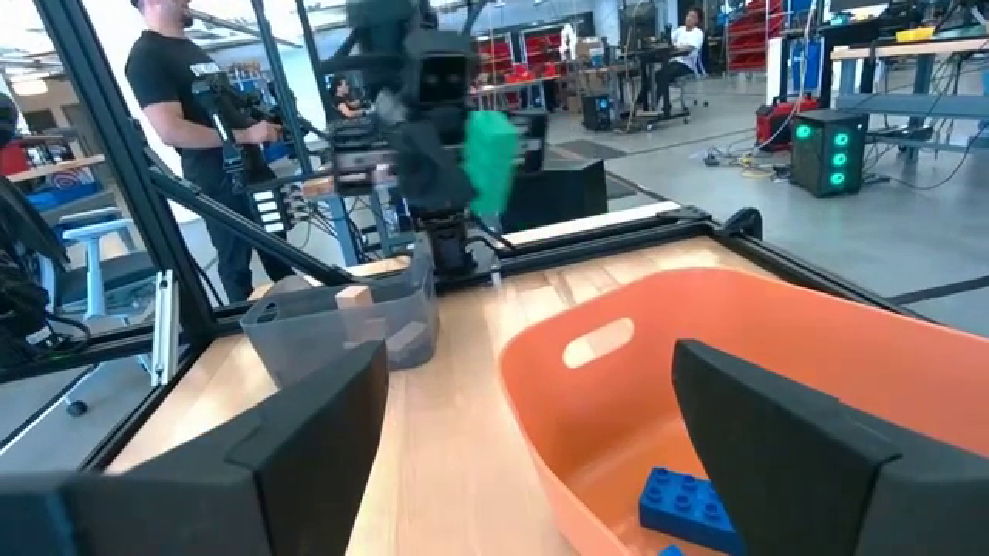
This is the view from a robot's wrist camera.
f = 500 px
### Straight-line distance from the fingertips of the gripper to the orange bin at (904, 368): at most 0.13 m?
no

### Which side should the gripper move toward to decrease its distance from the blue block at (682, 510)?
right

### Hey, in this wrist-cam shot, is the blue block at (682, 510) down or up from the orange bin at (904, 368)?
down

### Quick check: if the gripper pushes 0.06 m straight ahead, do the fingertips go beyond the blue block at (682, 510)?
no

